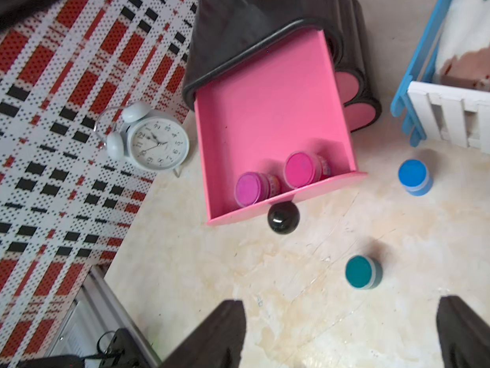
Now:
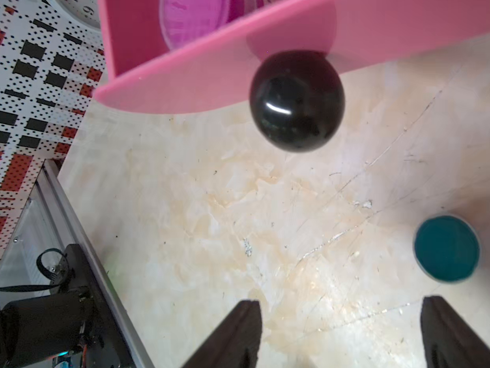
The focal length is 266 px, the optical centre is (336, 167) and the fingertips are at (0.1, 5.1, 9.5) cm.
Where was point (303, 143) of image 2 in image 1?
[285, 234]
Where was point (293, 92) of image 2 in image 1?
[281, 219]
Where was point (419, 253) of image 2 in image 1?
[349, 278]
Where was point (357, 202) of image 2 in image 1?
[322, 259]
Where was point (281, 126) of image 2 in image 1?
[278, 226]
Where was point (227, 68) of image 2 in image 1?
[258, 212]
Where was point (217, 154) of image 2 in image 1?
[236, 243]
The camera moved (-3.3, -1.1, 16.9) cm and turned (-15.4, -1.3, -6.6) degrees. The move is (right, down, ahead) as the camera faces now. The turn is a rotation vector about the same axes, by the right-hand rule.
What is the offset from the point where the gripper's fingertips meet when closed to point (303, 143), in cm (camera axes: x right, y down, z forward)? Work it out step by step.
Match in image 1: (285, 234)
Lens distortion: small, but non-square pixels can throw off triangulation
Depth by eye ≈ 8.3 cm
Right of the camera = (x - centre x) * depth / focal length = (303 - 336) * 8.3 / 266 = -1.0 cm
Down from the camera = (y - centre y) * depth / focal length = (143 - 167) * 8.3 / 266 = -0.7 cm
Offset = (right, down, depth) - fingertips = (-1.0, -0.7, 8.3) - (0.1, 5.1, 9.5) = (-1.1, -5.8, -1.2) cm
Between the fingers? no
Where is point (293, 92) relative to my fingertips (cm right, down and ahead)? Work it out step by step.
Match in image 1: (281, 219)
Lens distortion: small, but non-square pixels can throw off triangulation
Depth by eye ≈ 7.5 cm
Right of the camera = (x - centre x) * depth / focal length = (293 - 336) * 7.5 / 266 = -1.2 cm
Down from the camera = (y - centre y) * depth / focal length = (92 - 167) * 7.5 / 266 = -2.1 cm
Offset = (right, down, depth) - fingertips = (-1.2, -2.1, 7.5) - (0.1, 5.1, 9.5) = (-1.3, -7.2, -2.0) cm
Between the fingers? no
